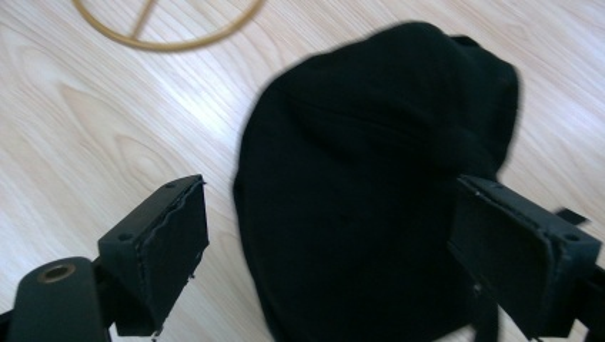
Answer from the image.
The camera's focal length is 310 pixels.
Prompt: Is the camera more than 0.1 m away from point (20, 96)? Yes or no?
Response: yes

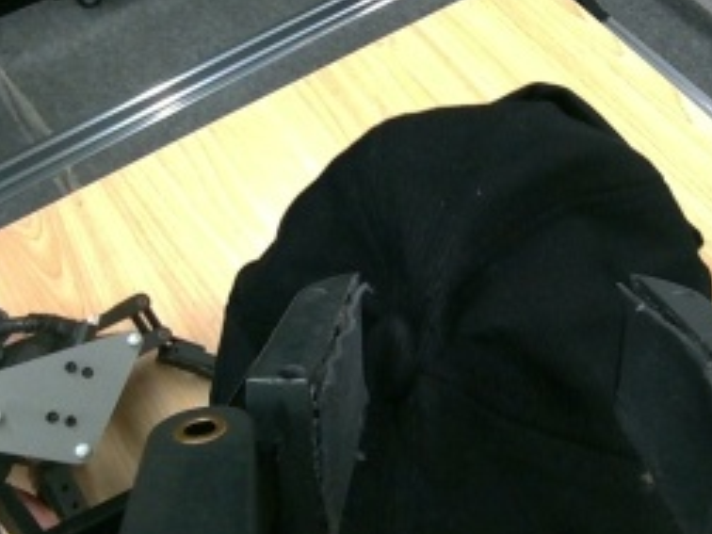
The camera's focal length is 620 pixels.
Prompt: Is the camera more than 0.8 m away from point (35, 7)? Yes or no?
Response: yes

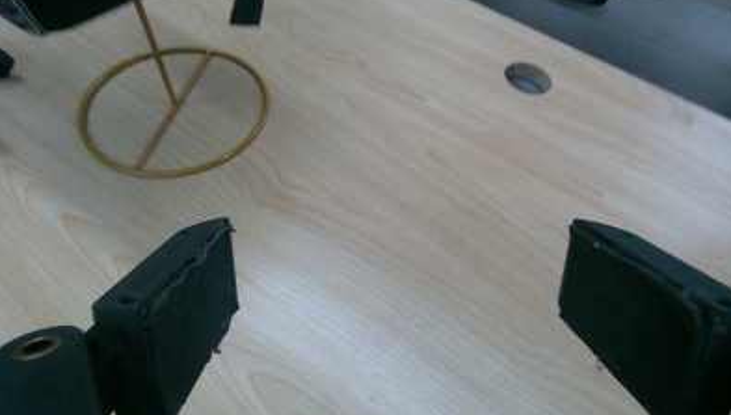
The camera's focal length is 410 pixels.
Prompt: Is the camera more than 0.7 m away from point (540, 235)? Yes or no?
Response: no

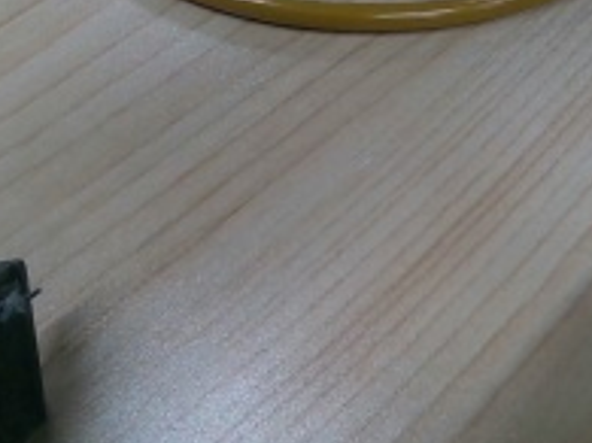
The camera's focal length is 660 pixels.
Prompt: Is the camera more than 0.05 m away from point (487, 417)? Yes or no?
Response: yes

